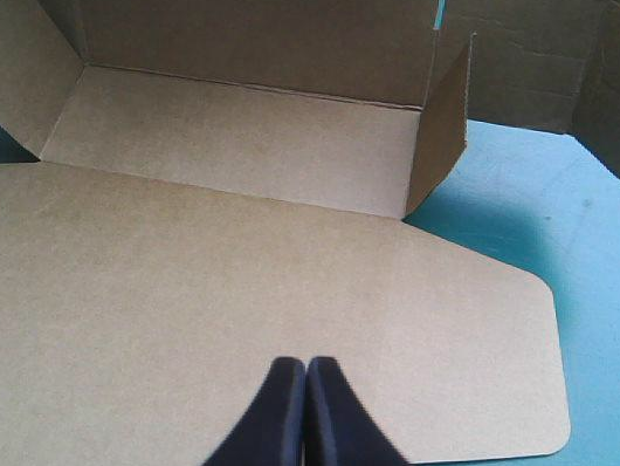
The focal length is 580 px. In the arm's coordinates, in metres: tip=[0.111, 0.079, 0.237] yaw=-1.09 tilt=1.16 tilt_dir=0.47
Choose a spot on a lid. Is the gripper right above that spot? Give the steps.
Lid: at (219, 296)
Spot straight below the gripper: below the image
Error right in the image ≈ -0.043 m
Error up in the image ≈ 0.161 m
Image right, in the arm's axes = (cos(yaw), sin(yaw)) = (cos(-1.09), sin(-1.09)) = (0.462, -0.887)
Image up, in the arm's axes = (-sin(yaw), cos(yaw)) = (0.887, 0.462)
Move = error right * image right + error up * image up = -0.043 * (0.462, -0.887) + 0.161 * (0.887, 0.462) = (0.123, 0.113) m
Goal = tip + move = (0.111, 0.079) + (0.123, 0.113) = (0.234, 0.192) m
Distance to move = sqrt(0.123^2 + 0.113^2) = 0.167 m
Lined up (within 0.02 m)? 0.167 >= 0.02, so no
